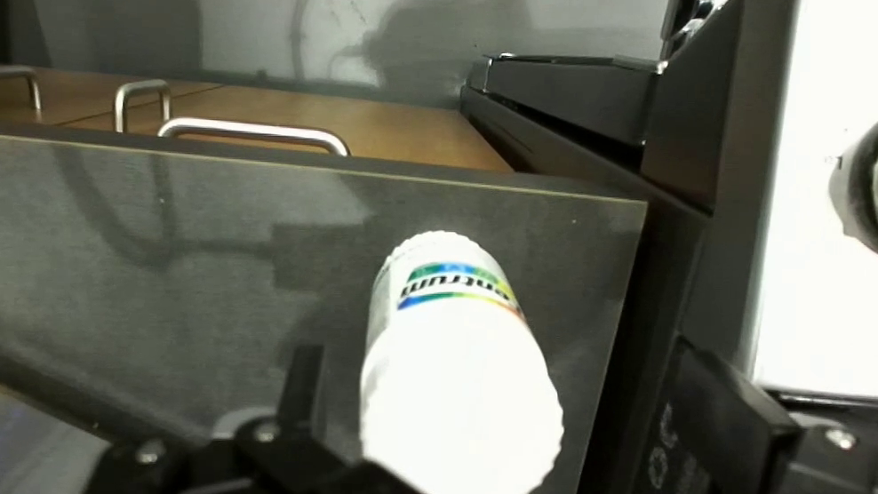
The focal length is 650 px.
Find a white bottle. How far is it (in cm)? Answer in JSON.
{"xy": [460, 410], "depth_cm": 17.1}
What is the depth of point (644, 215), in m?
0.253
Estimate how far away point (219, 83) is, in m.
0.980
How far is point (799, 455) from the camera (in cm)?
11.0
